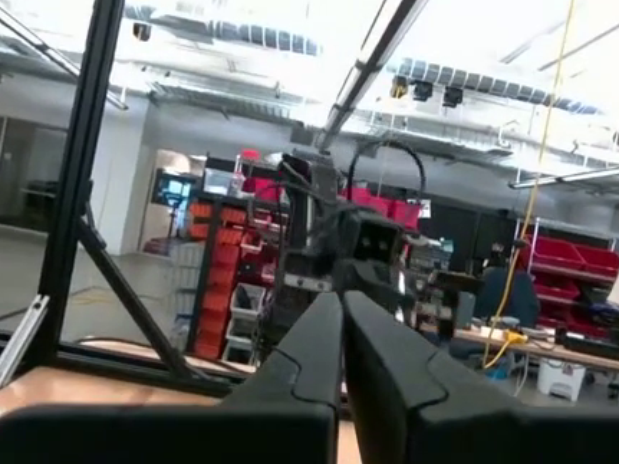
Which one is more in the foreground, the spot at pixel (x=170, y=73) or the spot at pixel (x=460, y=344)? spot at pixel (x=460, y=344)
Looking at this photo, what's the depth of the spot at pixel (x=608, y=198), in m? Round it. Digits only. 5.3
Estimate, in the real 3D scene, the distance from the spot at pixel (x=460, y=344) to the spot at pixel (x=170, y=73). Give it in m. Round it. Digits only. 4.0
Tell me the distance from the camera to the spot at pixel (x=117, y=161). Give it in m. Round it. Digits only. 5.1
